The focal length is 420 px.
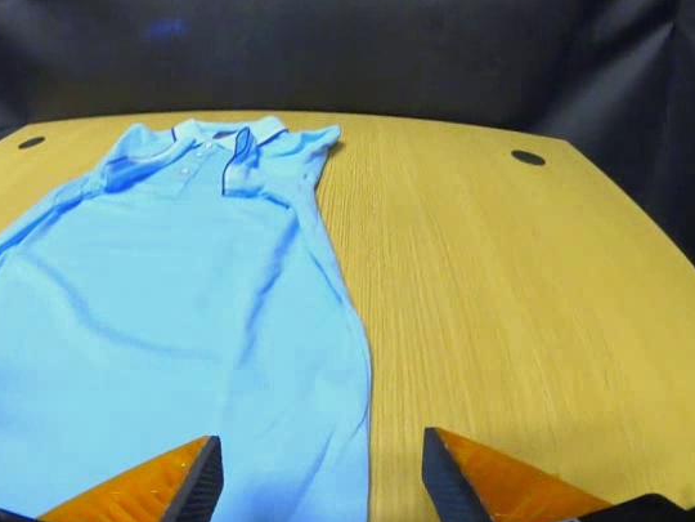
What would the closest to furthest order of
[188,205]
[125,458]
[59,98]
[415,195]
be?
[125,458], [188,205], [415,195], [59,98]

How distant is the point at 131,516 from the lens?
0.08 m

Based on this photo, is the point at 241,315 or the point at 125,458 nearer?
the point at 125,458

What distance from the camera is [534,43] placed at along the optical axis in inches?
22.98

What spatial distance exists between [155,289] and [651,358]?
0.39 meters

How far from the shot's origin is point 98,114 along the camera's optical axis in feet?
2.07

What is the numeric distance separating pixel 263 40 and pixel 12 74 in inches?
19.34

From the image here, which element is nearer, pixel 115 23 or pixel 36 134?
pixel 115 23

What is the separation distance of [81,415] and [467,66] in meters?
0.74

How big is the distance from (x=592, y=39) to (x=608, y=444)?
30.59 inches

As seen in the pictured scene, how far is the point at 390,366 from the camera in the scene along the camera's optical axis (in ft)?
0.80

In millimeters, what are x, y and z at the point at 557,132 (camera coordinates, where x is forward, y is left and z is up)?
(713, -425, 290)

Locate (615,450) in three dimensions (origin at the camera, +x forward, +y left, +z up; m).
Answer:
(0.190, -0.169, -0.130)

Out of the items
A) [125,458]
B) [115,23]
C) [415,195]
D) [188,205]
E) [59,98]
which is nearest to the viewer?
[125,458]

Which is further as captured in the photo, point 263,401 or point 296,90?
point 296,90

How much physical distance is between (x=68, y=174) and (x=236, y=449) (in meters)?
0.47

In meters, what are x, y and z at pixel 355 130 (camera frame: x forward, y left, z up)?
(0.596, -0.015, 0.223)

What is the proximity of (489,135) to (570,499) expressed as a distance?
655mm

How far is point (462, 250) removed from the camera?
34.9cm

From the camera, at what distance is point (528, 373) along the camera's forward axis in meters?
0.24

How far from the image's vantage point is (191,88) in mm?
622

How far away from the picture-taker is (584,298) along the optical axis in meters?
0.30

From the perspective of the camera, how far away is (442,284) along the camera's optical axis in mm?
311
